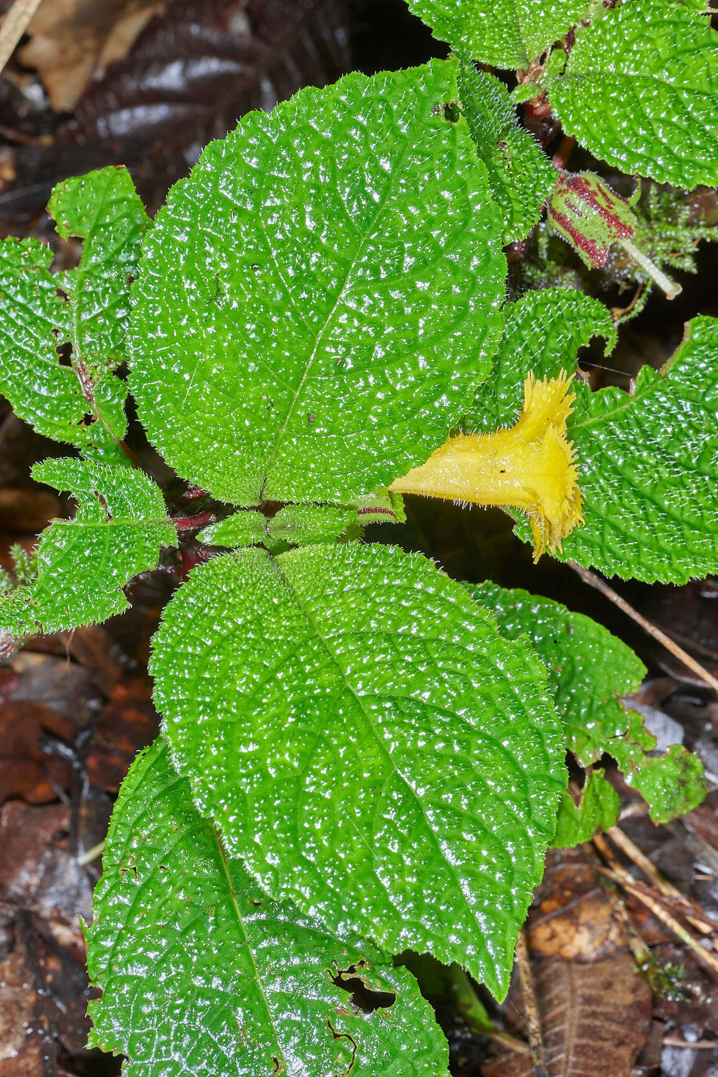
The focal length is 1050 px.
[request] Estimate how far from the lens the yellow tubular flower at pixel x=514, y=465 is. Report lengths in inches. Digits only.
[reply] 7.8
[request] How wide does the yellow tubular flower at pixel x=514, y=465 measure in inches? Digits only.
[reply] 1.4
